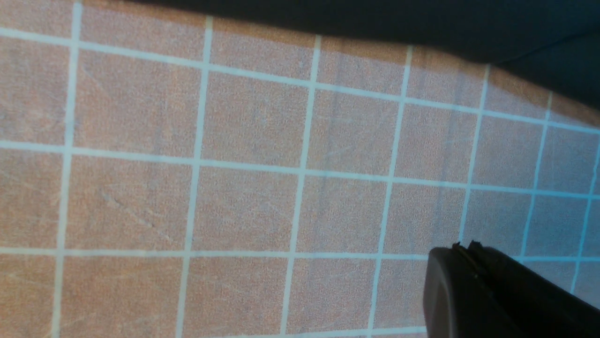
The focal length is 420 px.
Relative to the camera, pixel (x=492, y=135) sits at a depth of 9 in.
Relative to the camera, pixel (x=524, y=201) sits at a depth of 10 in.
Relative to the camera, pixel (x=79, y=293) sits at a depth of 7 in.
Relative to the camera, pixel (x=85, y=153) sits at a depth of 7 in.
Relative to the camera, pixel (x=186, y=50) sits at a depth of 7 in.
